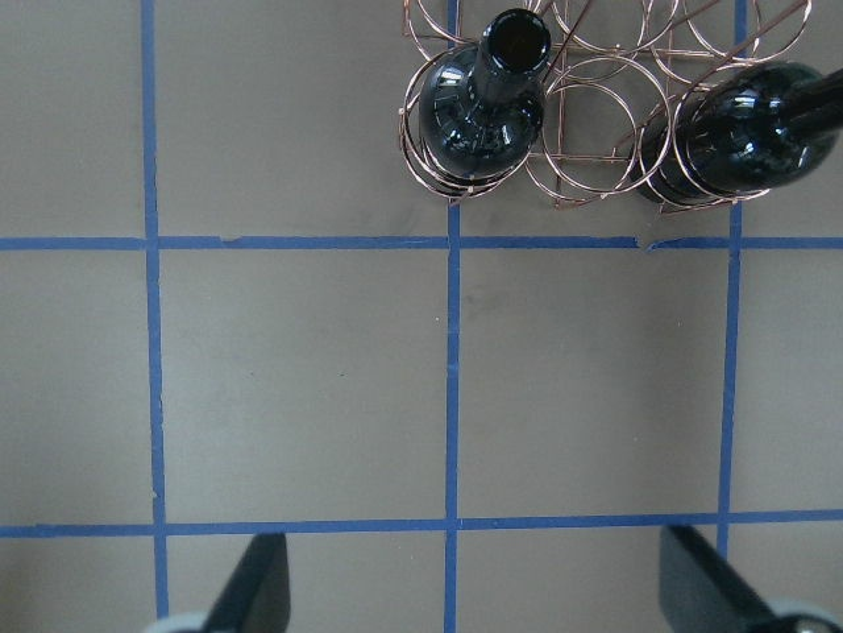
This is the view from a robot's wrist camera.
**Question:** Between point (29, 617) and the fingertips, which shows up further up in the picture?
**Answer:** The fingertips are further up in the picture.

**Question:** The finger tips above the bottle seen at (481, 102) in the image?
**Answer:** No.

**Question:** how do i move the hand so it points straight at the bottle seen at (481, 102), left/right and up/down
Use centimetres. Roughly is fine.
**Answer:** Needs 2 cm right and 15 cm up to point at the bottle seen at (481, 102).

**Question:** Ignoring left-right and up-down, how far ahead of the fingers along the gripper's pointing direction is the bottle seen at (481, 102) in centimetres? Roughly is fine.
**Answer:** The bottle seen at (481, 102): 16 cm.

